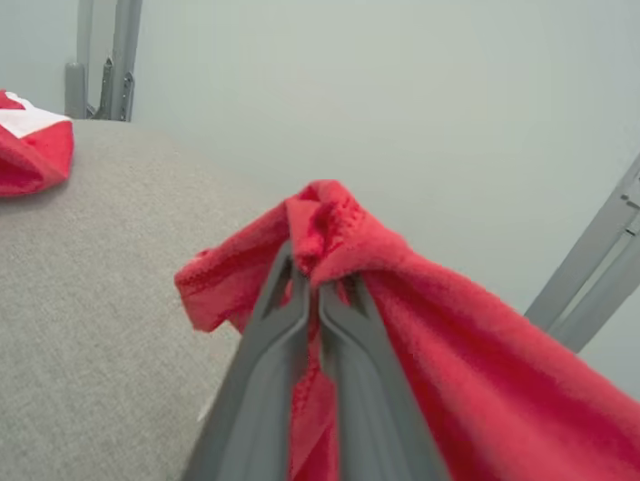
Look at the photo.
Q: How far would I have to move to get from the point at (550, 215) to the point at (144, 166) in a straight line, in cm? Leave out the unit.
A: 49
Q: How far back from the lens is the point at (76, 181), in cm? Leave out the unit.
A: 38
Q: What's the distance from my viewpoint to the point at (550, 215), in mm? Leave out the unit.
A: 577
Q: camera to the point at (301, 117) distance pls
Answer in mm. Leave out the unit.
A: 770
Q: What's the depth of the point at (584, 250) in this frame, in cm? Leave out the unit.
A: 56
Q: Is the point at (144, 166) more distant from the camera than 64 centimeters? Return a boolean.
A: false
